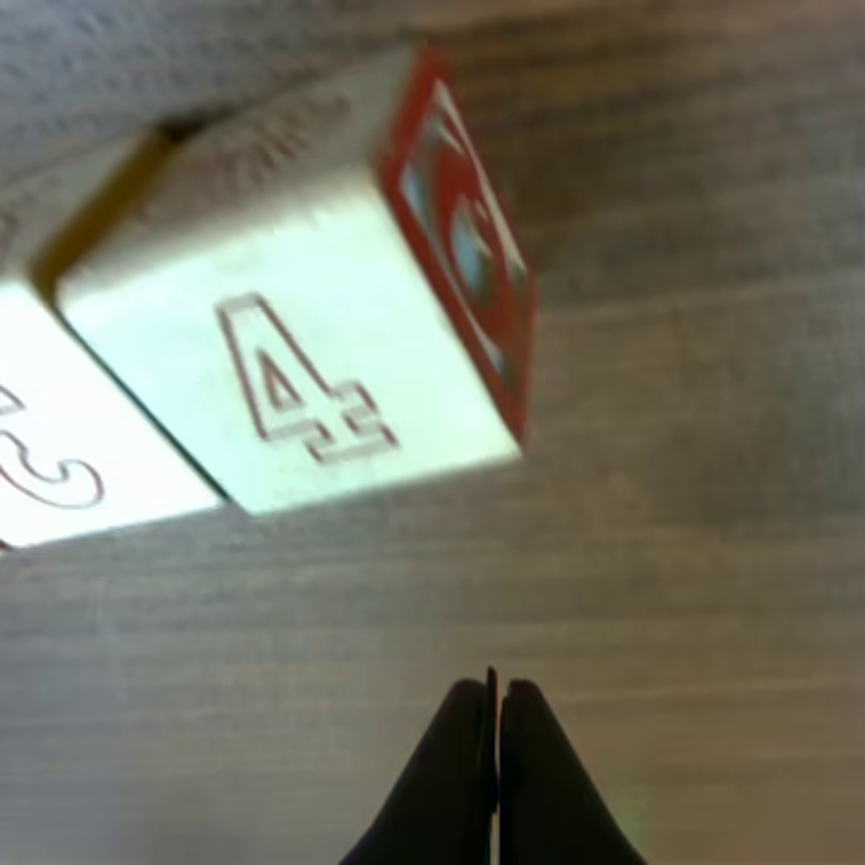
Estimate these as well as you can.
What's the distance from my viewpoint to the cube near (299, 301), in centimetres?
6.0
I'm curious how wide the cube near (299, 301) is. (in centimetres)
3.9
